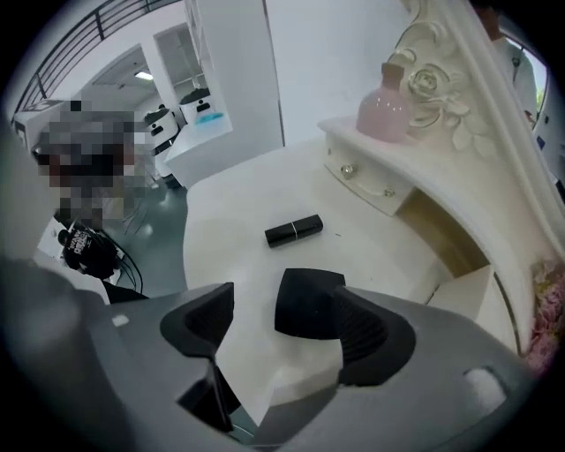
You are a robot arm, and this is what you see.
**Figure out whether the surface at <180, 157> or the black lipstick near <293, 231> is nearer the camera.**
The black lipstick near <293, 231>, I think.

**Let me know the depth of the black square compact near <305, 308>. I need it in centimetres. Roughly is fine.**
About 11 centimetres from the camera.

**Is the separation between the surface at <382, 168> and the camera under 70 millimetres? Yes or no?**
no

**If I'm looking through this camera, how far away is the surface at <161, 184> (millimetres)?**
Its depth is about 2088 millimetres.

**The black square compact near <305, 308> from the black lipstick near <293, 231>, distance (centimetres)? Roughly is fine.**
Straight line: 9 centimetres.

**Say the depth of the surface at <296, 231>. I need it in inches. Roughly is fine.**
It's roughly 7 inches from the lens.

